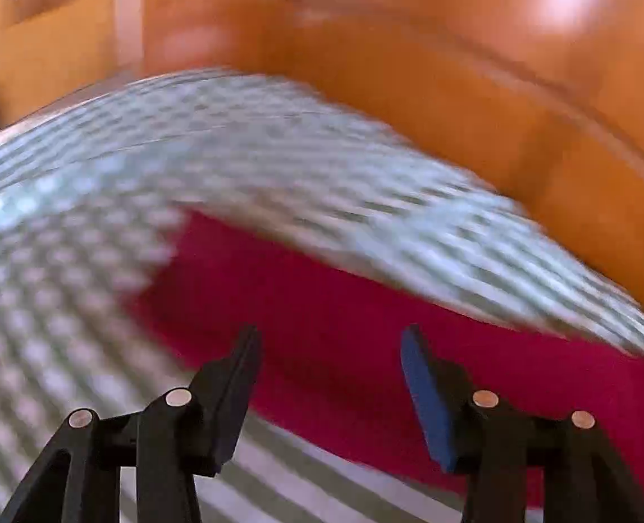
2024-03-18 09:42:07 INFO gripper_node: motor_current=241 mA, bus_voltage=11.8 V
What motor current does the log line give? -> 241 mA
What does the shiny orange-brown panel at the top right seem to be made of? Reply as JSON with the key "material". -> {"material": "wood"}
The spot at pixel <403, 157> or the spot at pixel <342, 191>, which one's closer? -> the spot at pixel <342, 191>
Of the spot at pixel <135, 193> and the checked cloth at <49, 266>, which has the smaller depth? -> the checked cloth at <49, 266>
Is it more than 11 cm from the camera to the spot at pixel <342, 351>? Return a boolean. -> true
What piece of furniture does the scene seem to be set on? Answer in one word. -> Bed
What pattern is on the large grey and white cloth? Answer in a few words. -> Checks and stripes
